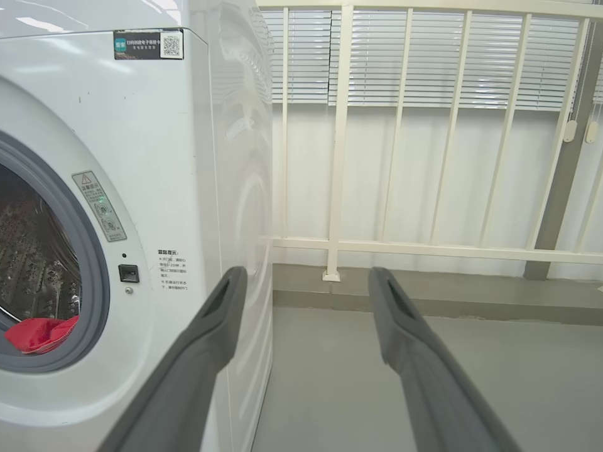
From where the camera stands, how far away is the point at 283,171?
1.35 metres

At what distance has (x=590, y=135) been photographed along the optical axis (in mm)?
1169

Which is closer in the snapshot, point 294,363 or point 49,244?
point 49,244

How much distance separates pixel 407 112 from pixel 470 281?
2.571 ft

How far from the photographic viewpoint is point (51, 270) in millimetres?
718

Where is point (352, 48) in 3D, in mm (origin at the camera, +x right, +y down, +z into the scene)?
(192, -675, 1222)

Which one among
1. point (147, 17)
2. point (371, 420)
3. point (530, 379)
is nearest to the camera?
point (147, 17)

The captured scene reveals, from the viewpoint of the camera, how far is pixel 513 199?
1.33 metres

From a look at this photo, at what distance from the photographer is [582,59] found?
3.627 ft

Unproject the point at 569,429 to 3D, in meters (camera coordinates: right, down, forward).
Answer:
(0.643, 0.485, 0.676)

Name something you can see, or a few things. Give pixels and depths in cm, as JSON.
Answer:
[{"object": "white railing", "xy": [336, 156], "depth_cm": 124.4}]

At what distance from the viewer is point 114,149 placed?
0.997 feet

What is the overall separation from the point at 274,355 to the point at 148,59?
2.800 ft

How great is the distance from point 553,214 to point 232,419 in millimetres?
1470

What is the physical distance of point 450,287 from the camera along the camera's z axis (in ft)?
4.22

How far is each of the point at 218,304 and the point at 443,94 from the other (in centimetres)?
137.7

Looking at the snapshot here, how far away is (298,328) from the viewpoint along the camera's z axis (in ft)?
3.54

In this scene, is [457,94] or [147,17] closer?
[147,17]
